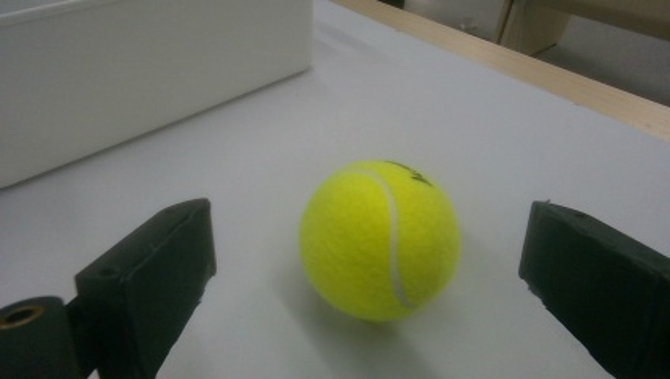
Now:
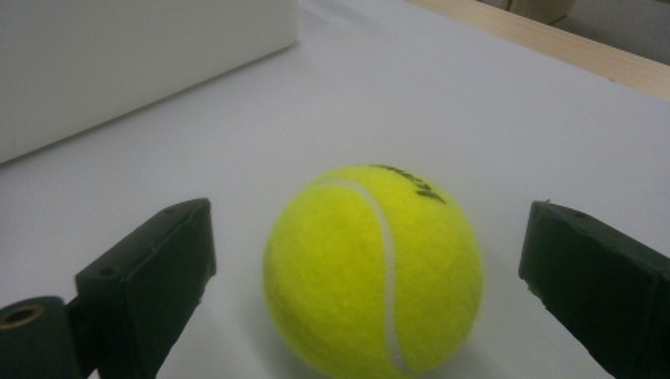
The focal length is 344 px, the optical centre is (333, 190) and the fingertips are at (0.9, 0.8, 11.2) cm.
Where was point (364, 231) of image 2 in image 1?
[376, 200]
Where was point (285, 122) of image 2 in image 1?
[301, 134]
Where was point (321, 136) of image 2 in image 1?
[333, 146]
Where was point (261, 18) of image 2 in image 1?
[281, 47]
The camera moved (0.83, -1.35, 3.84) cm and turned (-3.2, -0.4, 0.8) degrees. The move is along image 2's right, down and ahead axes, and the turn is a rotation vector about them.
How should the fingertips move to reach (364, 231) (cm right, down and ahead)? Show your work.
Same point in image 1: (376, 200)
Lens distortion: small
Without the rotation = (376, 200) rotated by (3.2, 0.4, -0.8) degrees = (378, 180)
Shift in y = 180 - 231 = -51 px
Pixels from centre = 180 - 190 = -10 px
Depth = (focal length * move down - pixels from centre * move ahead) / shift = (344 * (-1.35) - (-10) * 3.84) / (-51) = (-464.4 - (-38.4)) / (-51) = -426 / (-51) = 8.4 cm
Right of the camera = (x - centre x) * depth / focal length = (364 - 333) * 8.4 / 344 = 0.8 cm
Down from the camera = (y - centre y) * depth / focal length = (231 - 190) * 8.4 / 344 = 1.0 cm
Offset = (right, down, depth) - fingertips = (0.8, 1.0, 8.4) - (0.9, 0.8, 11.2) = (-0.1, 0.2, -2.8) cm
Between the fingers? maybe
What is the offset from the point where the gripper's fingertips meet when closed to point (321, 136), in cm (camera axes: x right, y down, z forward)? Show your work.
Same point in image 1: (333, 146)
Lens distortion: small
Without the rotation = (333, 146) rotated by (3.2, 0.4, -0.8) degrees = (335, 126)
Shift in x = 335 - 321 = 14 px
Pixels from centre = 335 - 333 = 2 px
Depth = (focal length * move right - pixels from centre * move ahead) / shift = (344 * 0.83 - 2 * 3.84) / 14 = (285.52 - 7.68) / 14 = 277.84 / 14 = 19.8 cm
Right of the camera = (x - centre x) * depth / focal length = (321 - 333) * 19.8 / 344 = -0.7 cm
Down from the camera = (y - centre y) * depth / focal length = (136 - 190) * 19.8 / 344 = -3.1 cm
Offset = (right, down, depth) - fingertips = (-0.7, -3.1, 19.8) - (0.9, 0.8, 11.2) = (-1.6, -3.9, 8.6) cm
Between the fingers? no
